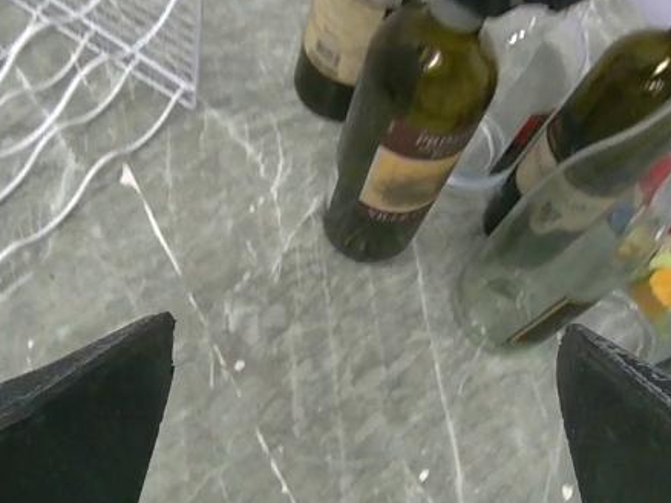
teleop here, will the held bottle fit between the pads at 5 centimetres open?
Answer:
no
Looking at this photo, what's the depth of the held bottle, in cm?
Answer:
~35.9 centimetres
